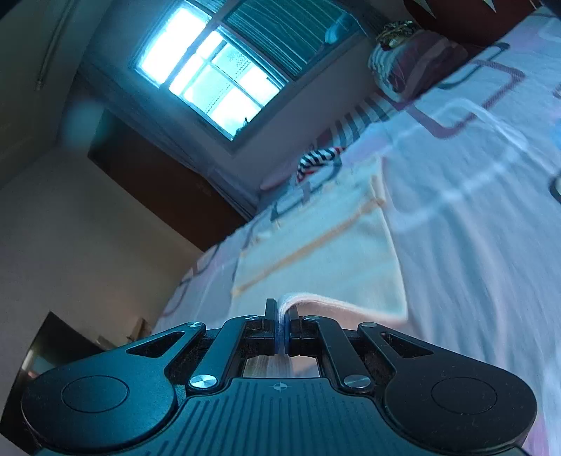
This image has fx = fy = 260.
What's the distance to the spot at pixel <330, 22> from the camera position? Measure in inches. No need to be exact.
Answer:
61 inches
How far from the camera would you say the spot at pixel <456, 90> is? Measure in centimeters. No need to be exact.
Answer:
39 centimeters
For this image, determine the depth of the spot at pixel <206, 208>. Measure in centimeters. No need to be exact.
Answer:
266 centimeters
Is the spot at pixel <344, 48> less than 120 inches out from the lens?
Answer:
yes
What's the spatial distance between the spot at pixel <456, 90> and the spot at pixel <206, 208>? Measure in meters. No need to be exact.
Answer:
2.55 meters
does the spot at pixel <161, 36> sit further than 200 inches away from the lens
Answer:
no
